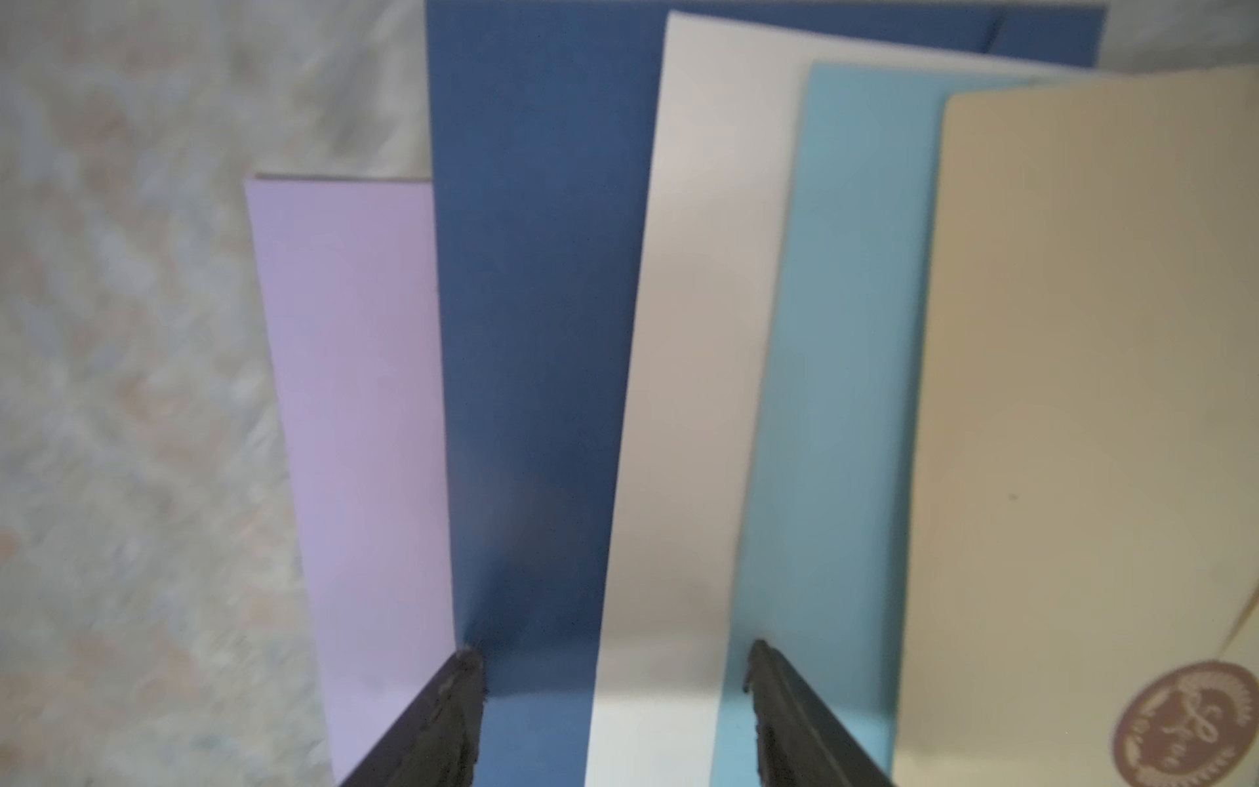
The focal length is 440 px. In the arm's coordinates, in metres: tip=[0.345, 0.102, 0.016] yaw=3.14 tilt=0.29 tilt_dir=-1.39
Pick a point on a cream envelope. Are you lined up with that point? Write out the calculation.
Cream envelope: pixel (1082, 667)
Spot straight below the gripper: (613, 656)
Offset right in the image ~ 0.093 m
Offset up in the image ~ 0.006 m, after correcting for the viewing angle (in raw pixels, the point is below the landing spot)
Image right, in the arm's axes = (cos(yaw), sin(yaw)) = (cos(3.14), sin(3.14)) = (-1.000, 0.002)
Image up, in the arm's axes = (-sin(yaw), cos(yaw)) = (-0.002, -1.000)
Move = offset right * image right + offset up * image up = 0.093 * (-1.000, 0.002) + 0.006 * (-0.002, -1.000) = (-0.093, -0.006) m
Goal = tip + move = (0.345, 0.102) + (-0.093, -0.006) = (0.252, 0.096) m
Distance to move = sqrt((-0.093)**2 + (-0.006)**2) = 0.093 m
Lined up (within 0.02 m)? 0.093 >= 0.02, so no
